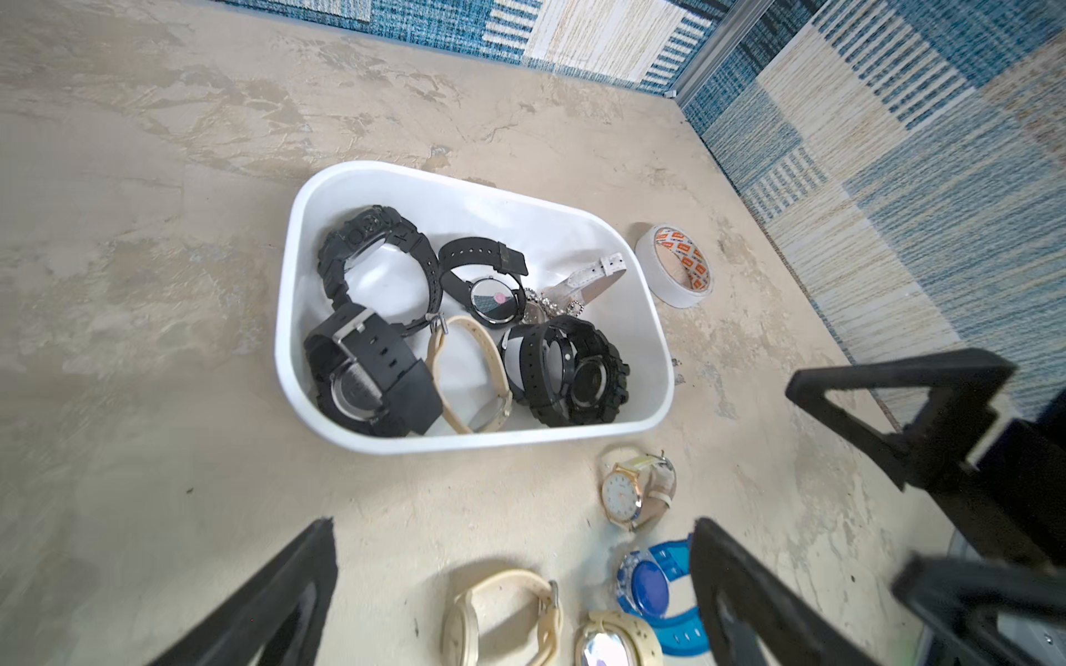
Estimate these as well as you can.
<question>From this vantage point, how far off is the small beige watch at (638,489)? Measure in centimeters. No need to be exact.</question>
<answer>Roughly 25 cm</answer>
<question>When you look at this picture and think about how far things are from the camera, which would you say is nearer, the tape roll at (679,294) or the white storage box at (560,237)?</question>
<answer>The white storage box</answer>
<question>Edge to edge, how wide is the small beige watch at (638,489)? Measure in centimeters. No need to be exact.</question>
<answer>Roughly 4 cm</answer>
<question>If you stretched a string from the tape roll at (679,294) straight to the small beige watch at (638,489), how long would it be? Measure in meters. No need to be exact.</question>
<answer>Roughly 0.21 m</answer>
